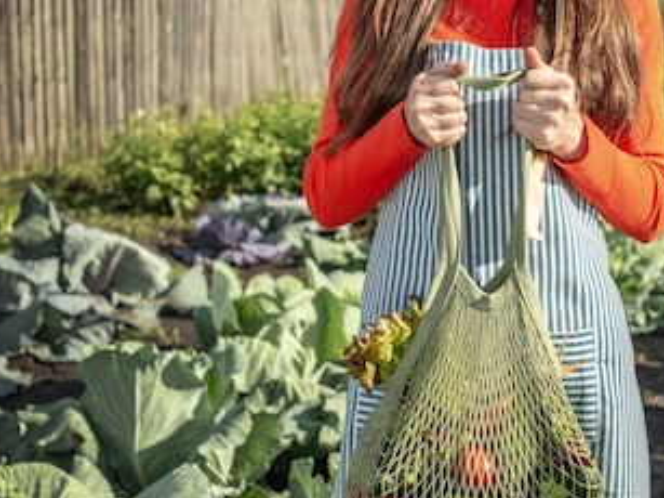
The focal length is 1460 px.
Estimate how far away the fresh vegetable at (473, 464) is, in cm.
178.4
